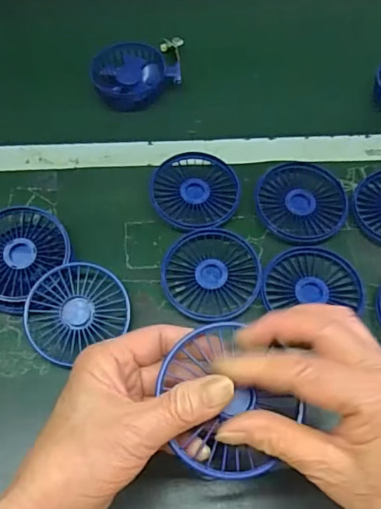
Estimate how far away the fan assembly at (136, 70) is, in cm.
59.3
